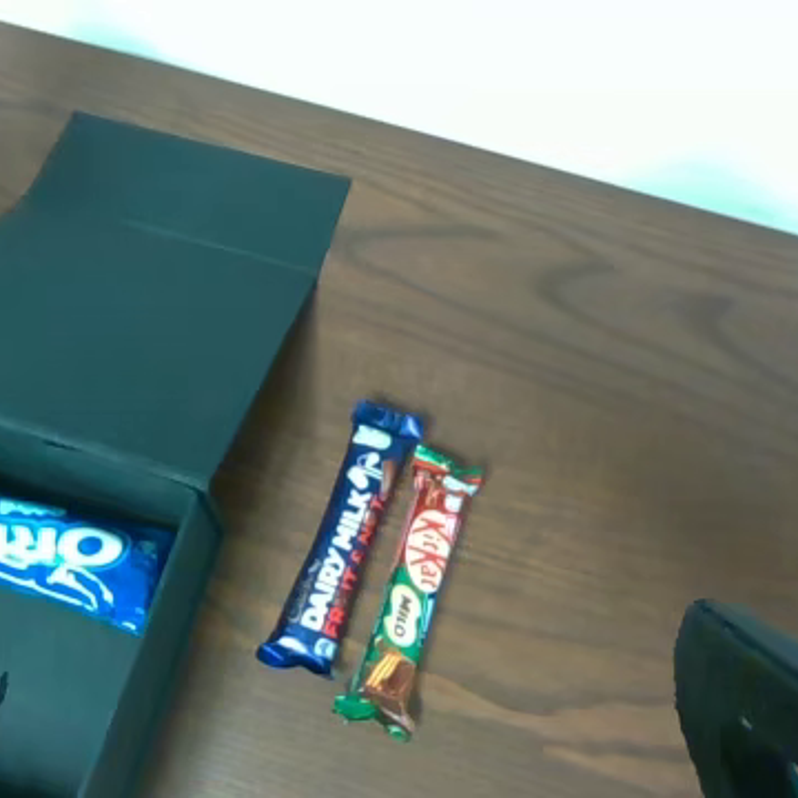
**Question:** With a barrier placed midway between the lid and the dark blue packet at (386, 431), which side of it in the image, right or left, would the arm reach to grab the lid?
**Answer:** left

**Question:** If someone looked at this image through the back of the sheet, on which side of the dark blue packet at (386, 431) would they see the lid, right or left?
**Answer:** right

